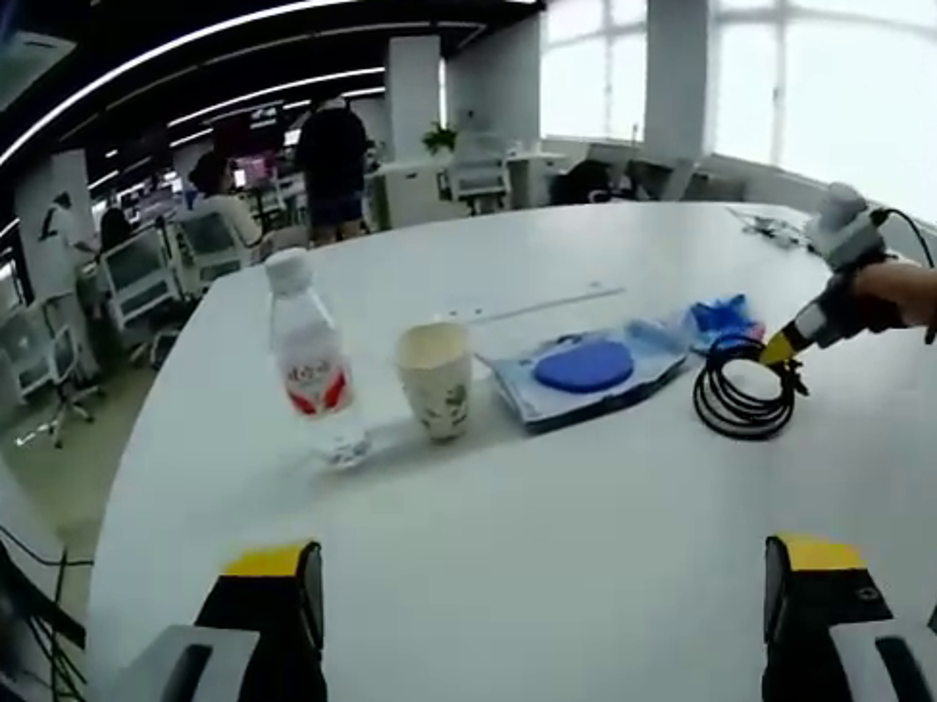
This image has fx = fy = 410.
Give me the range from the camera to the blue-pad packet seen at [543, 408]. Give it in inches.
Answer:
14.2 in
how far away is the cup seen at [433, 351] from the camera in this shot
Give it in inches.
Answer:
13.6 in
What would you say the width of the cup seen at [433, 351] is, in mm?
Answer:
54 mm
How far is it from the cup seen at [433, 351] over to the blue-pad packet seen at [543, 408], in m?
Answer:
0.108 m
